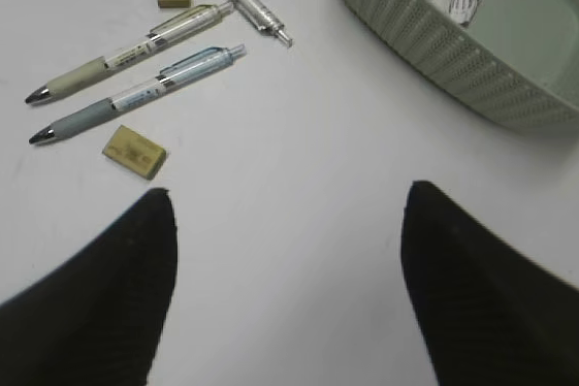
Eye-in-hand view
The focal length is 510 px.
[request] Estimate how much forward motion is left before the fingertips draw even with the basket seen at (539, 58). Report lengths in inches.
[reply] Roughly 9.9 inches ahead of the tips.
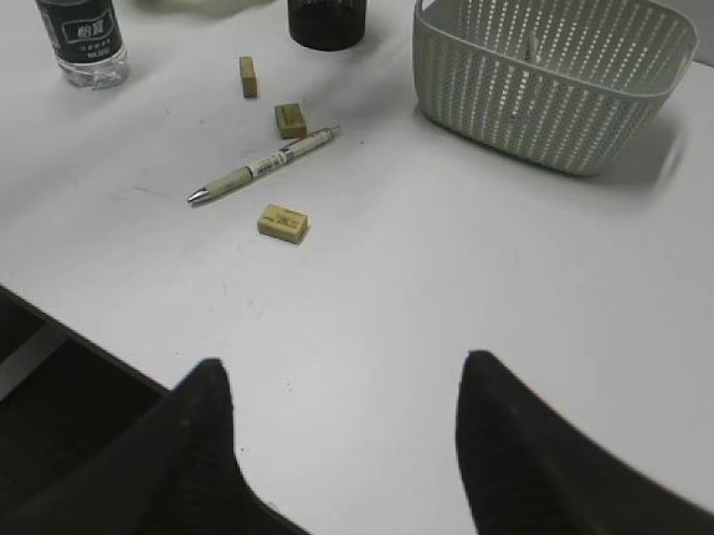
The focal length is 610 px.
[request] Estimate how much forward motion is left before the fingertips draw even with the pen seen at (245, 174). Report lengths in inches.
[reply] Roughly 14.5 inches ahead of the tips.
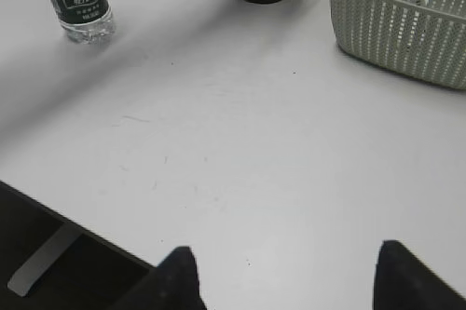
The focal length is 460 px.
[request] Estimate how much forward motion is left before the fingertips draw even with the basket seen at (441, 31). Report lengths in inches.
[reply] Roughly 13.9 inches ahead of the tips.
